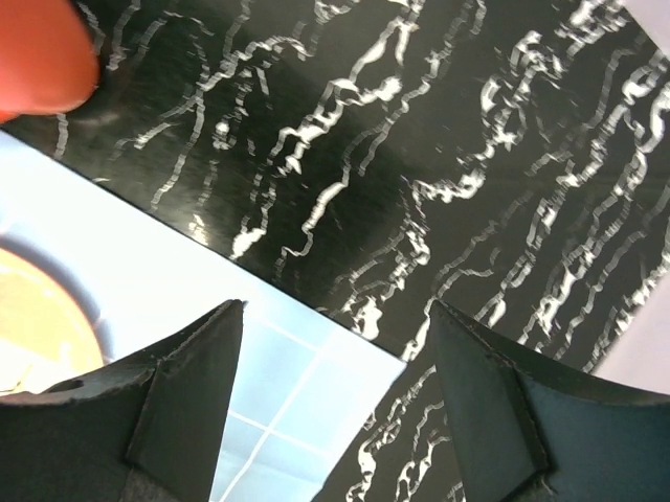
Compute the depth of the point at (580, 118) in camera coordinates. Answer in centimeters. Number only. 36.7
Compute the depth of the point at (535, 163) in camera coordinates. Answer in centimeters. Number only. 36.5
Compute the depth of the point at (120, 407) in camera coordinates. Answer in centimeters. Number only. 6.7
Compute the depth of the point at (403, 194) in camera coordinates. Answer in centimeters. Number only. 34.0
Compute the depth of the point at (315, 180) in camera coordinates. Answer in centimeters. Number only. 32.0
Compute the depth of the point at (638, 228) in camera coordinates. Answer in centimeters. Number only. 40.9
